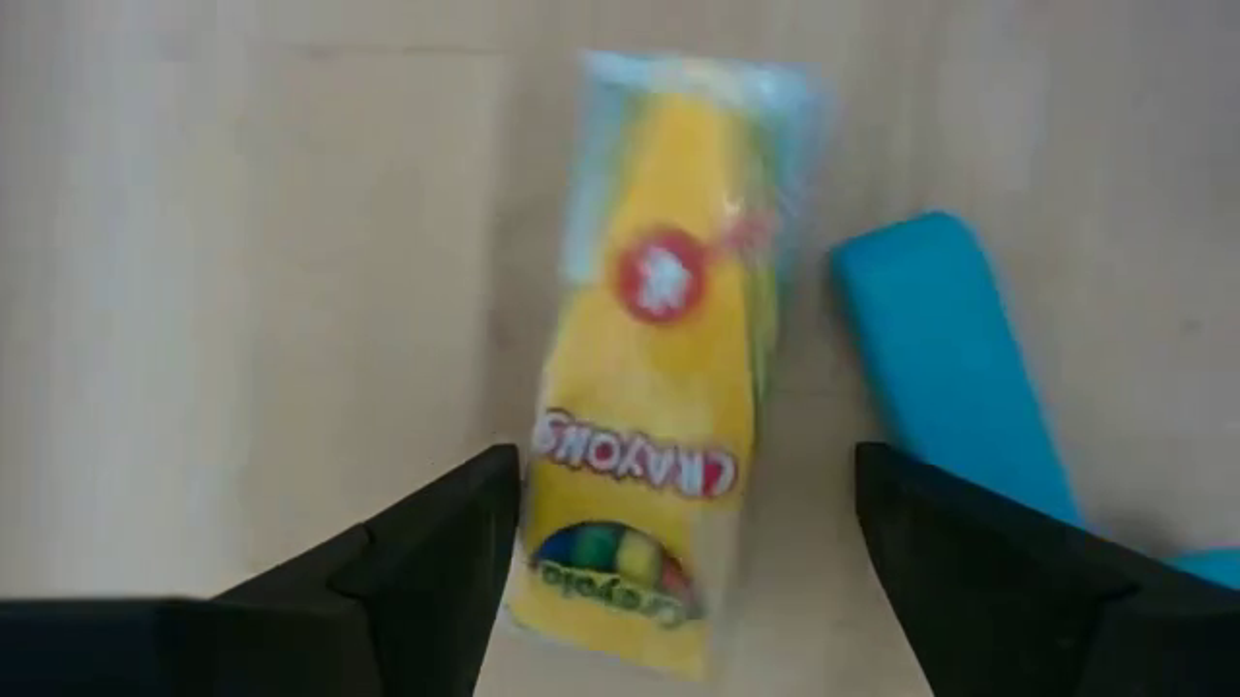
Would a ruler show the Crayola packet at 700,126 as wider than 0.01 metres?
Yes

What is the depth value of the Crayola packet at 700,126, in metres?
0.090 metres

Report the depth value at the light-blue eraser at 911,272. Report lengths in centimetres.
9.0 centimetres

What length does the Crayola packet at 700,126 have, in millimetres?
90 millimetres

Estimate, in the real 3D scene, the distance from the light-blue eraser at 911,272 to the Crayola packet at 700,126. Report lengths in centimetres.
3.7 centimetres

